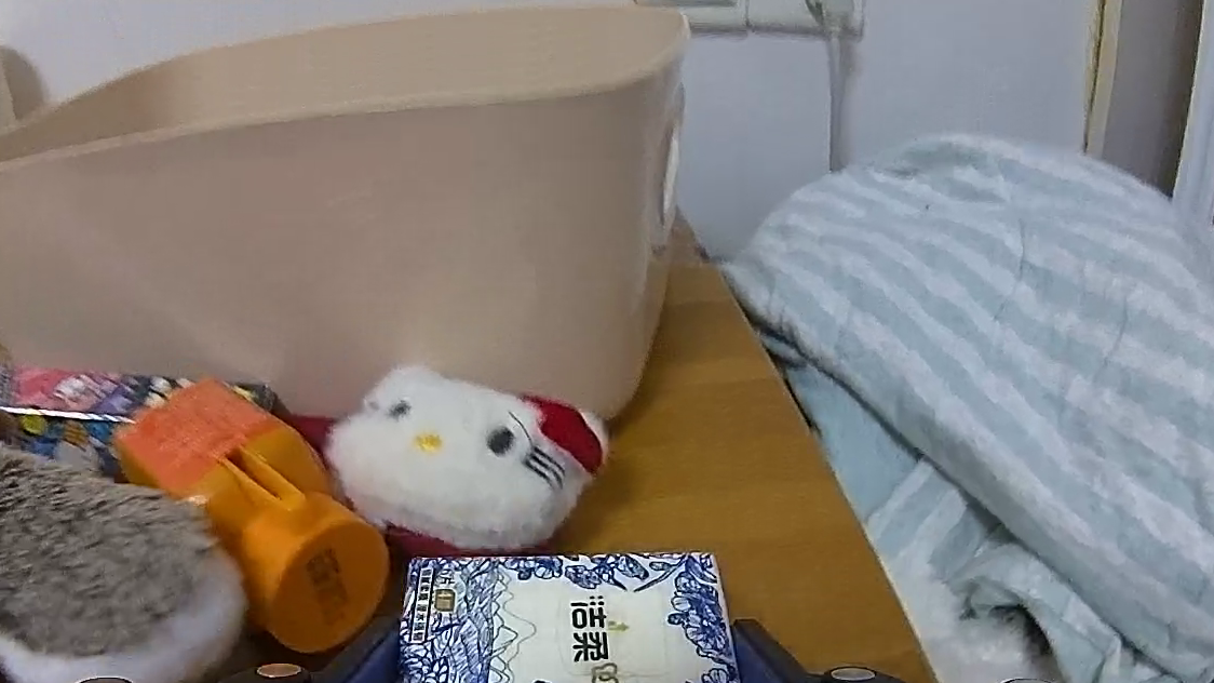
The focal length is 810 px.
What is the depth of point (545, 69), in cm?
35.4
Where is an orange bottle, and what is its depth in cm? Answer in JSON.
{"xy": [312, 559], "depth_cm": 17.8}
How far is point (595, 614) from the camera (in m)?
0.13
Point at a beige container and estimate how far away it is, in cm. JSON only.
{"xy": [312, 212], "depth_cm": 20.8}
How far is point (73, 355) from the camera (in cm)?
26.9
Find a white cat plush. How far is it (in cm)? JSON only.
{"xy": [450, 466], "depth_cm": 19.3}
